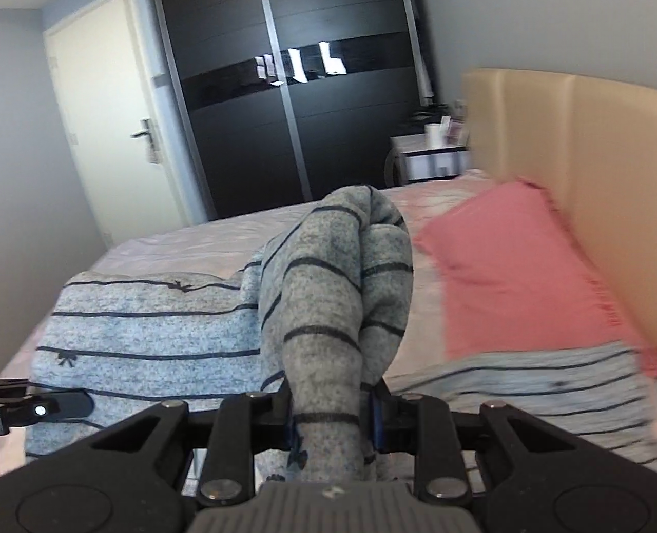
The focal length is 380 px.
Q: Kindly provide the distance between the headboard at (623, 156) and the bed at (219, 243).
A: roughly 146.6 cm
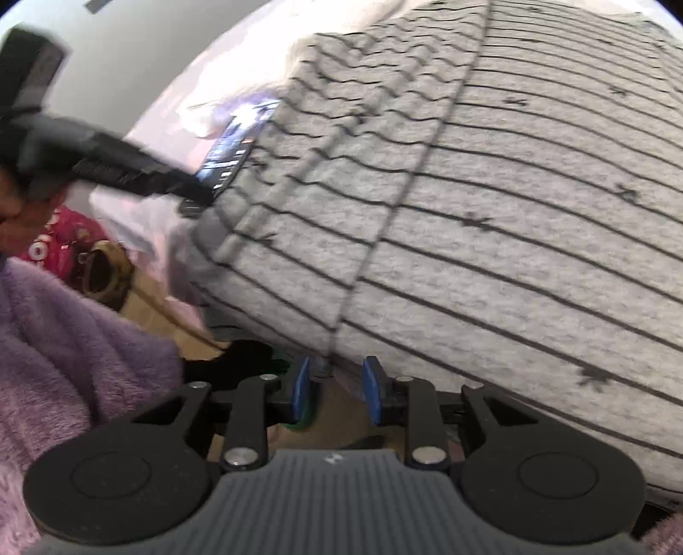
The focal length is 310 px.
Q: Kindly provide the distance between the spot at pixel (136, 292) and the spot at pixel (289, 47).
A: roughly 133.4 cm
